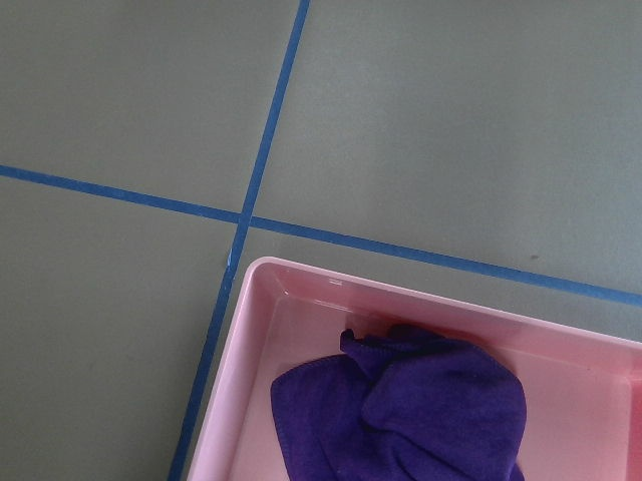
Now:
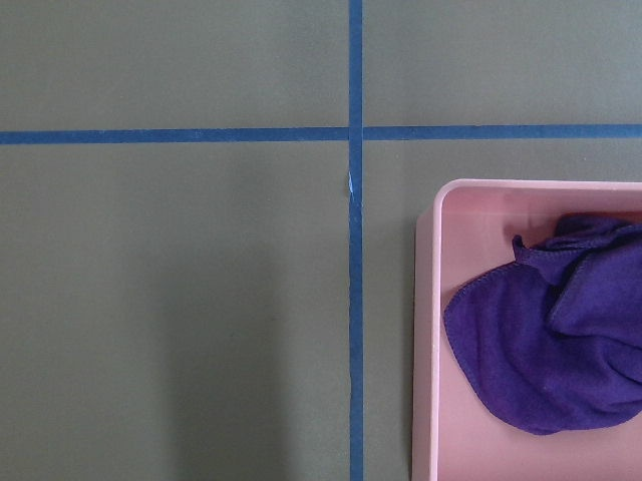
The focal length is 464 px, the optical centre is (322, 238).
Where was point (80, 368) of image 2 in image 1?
out of view
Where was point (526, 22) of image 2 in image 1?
[398, 165]
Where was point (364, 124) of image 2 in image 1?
[253, 214]
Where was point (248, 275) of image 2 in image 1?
[122, 315]
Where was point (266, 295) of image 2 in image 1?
[132, 336]
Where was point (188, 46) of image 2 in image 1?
[135, 128]
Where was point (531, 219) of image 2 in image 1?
[369, 320]
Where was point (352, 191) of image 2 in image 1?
[229, 265]
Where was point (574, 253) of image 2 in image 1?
[387, 352]
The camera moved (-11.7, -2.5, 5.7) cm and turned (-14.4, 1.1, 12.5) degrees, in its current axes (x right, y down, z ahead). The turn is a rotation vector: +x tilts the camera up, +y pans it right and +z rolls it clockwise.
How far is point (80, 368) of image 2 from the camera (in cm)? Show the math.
Match in image 1: out of view, so can't triangulate
Estimated depth ≈ 35.3 cm
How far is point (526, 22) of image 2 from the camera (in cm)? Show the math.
Match in image 1: (398, 165)
Lens distortion: small
Corrected for the turn = (398, 165) rotated by (14.4, -1.1, -12.5) degrees = (362, 24)
Shift in x = 362 − 526 = -164 px
Pixels from centre = 362 − 322 = 40 px
Depth = (focal length × move right − pixels from centre × move ahead) ÷ shift = (464 × (-11.7) − 40 × 5.7) ÷ (-164) = (-5428.8 − 228) ÷ (-164) = -5656.8 ÷ (-164) = 34.5 cm
